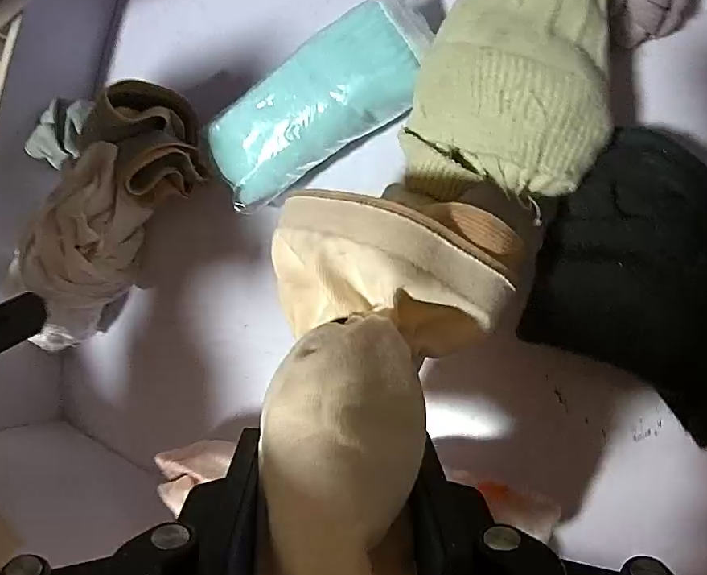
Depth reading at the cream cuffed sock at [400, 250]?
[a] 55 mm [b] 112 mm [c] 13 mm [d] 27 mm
[b]
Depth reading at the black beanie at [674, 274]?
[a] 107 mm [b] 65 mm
[a]
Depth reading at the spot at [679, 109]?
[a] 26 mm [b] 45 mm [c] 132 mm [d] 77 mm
[c]
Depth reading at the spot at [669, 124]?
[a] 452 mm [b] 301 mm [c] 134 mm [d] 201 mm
[c]
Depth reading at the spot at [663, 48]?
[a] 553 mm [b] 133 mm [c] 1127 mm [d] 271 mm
[b]
